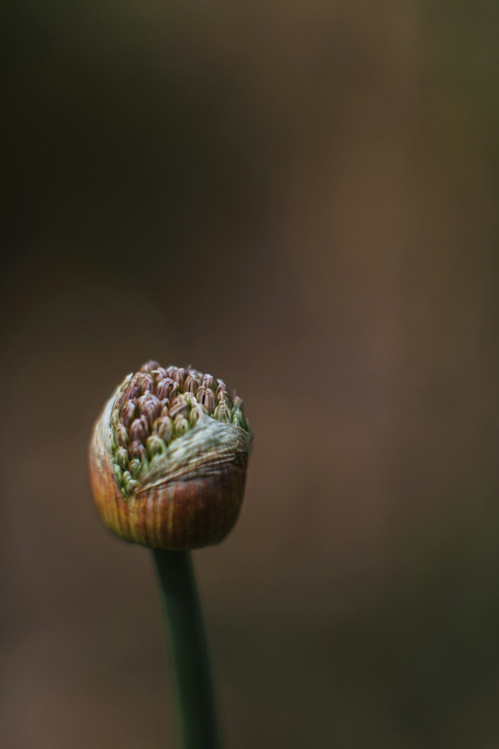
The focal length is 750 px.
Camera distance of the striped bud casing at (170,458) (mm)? 120 millimetres.
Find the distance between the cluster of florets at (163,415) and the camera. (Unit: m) 0.122 metres.
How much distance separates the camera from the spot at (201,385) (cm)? 12.5 centimetres.
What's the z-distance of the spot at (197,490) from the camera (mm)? 119 millimetres.
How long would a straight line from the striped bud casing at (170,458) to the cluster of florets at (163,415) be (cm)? 0.7 centimetres.
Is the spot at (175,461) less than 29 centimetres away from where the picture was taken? Yep.
